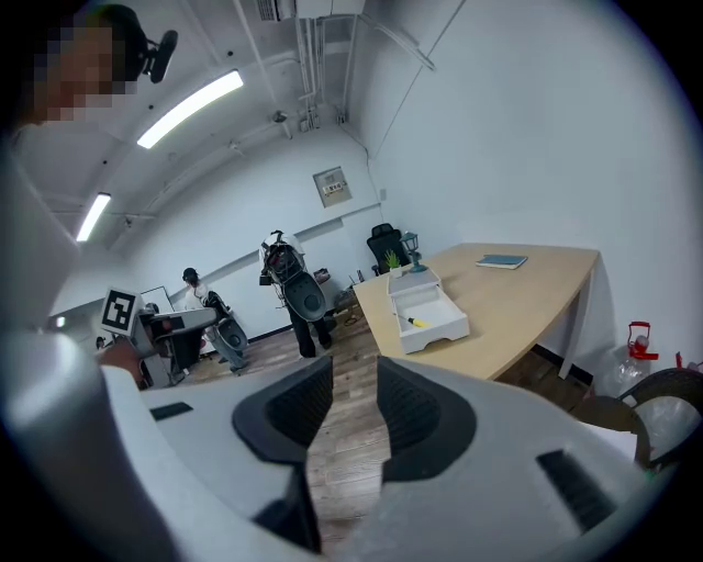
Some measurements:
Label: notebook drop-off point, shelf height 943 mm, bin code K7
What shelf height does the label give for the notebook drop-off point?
943 mm
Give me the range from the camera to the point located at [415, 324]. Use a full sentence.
The point located at [415, 324] sits 0.47m from the camera.
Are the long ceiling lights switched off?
No, they're on.
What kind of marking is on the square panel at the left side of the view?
A black-and-white blocky marker pattern
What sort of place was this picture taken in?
It's an indoor room with white walls and a wood-look floor.
